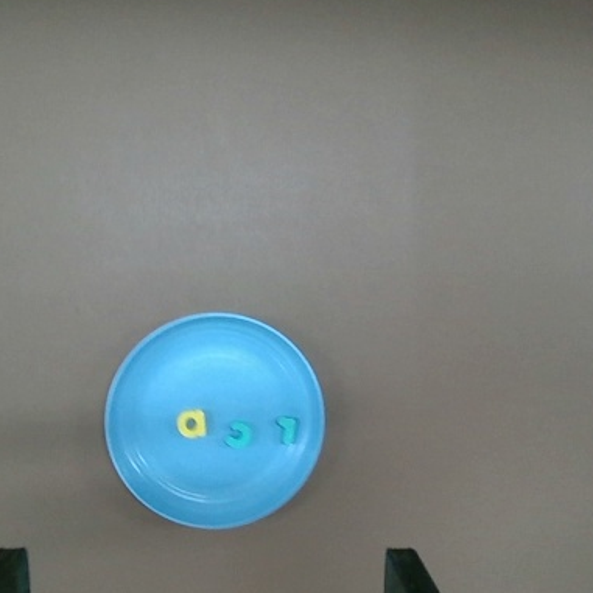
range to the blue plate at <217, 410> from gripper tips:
40.1 cm.
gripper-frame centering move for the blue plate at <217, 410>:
Left by 1.9 cm, then down by 4.6 cm.
